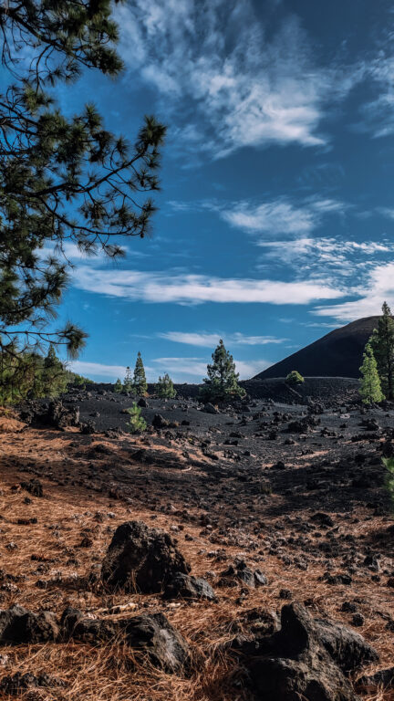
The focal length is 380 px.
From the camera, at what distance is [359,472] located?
38.1ft

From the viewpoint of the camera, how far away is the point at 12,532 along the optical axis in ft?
16.8

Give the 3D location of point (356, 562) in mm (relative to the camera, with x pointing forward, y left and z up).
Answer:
(5652, -2384, -3177)

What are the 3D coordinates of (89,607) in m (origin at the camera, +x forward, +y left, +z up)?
(3.15, 0.89, -2.14)

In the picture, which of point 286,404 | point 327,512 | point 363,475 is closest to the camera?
point 327,512

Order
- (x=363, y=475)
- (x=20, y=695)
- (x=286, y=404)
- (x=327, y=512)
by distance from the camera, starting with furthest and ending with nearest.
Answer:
(x=286, y=404) → (x=363, y=475) → (x=327, y=512) → (x=20, y=695)

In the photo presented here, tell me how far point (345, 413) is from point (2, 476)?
28491 millimetres

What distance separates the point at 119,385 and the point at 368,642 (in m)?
41.1

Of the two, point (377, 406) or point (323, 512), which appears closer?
point (323, 512)

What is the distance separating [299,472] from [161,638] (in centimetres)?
1171

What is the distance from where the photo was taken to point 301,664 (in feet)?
7.17

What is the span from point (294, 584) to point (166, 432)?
14770mm

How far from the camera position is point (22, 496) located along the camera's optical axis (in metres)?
6.92

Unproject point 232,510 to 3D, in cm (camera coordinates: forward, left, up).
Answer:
(862, -80, -366)

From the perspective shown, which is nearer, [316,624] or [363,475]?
[316,624]

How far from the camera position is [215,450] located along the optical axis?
1794 cm

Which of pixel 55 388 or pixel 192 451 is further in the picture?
pixel 192 451

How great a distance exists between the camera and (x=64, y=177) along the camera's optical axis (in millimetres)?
6879

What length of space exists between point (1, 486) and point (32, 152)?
20.4ft

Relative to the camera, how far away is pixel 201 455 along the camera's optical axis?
15961 mm

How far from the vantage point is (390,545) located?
6.54 metres

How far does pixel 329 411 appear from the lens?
3491cm

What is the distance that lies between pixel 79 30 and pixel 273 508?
974 cm
